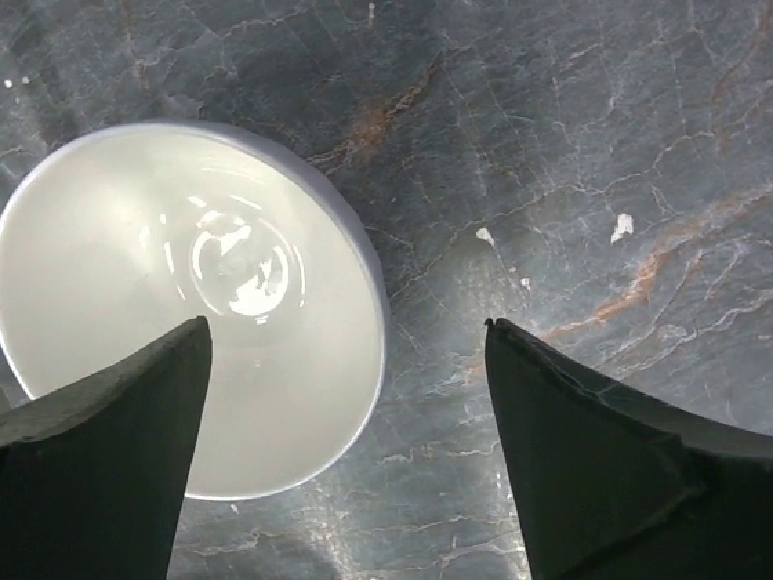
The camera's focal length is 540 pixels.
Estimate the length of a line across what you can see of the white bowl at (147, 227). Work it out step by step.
True size ~ 11.1 cm
Opposite edges: (20, 186), (372, 406)
Apparent size = sqrt((372 - 20)**2 + (406 - 186)**2) = 415 px
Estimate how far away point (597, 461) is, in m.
0.084
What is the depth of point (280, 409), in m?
0.181
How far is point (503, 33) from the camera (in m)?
0.172
